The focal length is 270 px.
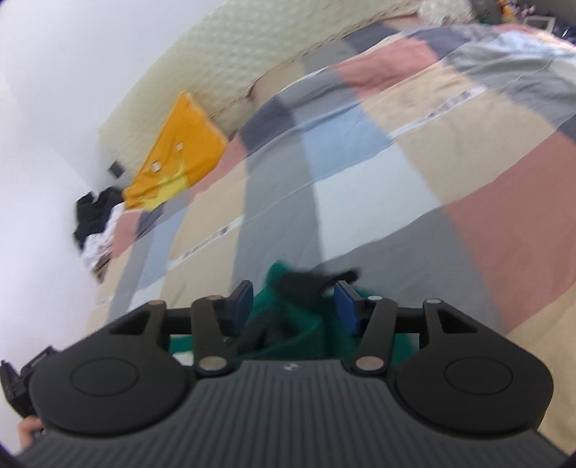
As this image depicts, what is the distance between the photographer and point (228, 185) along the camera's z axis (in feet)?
2.23

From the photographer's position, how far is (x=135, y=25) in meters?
0.78

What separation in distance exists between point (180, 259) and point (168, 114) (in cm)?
74.6

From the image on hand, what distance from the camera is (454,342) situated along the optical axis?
0.06m

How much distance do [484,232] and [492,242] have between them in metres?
0.02

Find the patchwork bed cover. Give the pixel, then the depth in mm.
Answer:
(360, 180), 413 mm

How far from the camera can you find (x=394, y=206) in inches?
13.32

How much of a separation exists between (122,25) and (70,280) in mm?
1336

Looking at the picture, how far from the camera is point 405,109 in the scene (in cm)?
49.1

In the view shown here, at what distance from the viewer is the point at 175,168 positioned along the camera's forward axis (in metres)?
0.94

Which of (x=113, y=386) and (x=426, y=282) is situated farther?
(x=426, y=282)

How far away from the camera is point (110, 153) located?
3.995 feet

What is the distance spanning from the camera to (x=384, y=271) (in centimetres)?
28.0

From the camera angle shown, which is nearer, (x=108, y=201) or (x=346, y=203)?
(x=346, y=203)

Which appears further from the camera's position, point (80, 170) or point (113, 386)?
point (80, 170)

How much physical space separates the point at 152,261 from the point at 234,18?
0.90 metres

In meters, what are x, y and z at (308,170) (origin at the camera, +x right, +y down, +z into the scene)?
(0.026, -0.101, 0.511)

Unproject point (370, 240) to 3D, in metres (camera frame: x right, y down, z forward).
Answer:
(0.094, 0.022, 0.320)
